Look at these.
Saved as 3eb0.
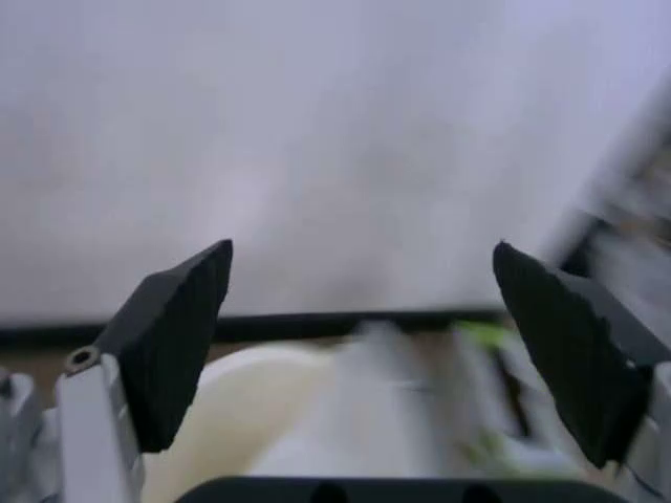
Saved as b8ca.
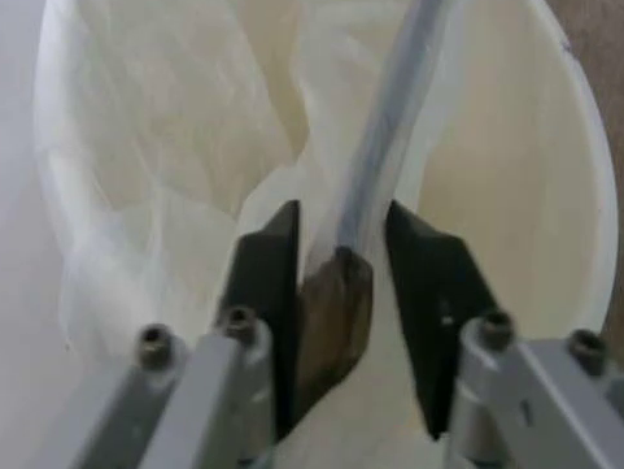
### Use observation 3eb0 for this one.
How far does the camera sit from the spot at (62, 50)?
31.0cm.

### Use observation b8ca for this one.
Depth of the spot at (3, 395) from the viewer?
37.5cm.

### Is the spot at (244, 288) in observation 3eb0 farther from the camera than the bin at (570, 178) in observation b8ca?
Yes.

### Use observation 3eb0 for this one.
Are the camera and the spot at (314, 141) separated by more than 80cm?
No.

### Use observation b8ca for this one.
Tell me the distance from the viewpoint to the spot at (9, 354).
37.8cm.

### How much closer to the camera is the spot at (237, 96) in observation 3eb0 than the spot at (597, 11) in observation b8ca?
20.3cm.

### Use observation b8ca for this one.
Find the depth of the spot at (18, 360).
38.5cm.

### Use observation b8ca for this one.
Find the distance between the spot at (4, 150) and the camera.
36.5cm.

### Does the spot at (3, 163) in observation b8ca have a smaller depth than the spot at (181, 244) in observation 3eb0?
Yes.

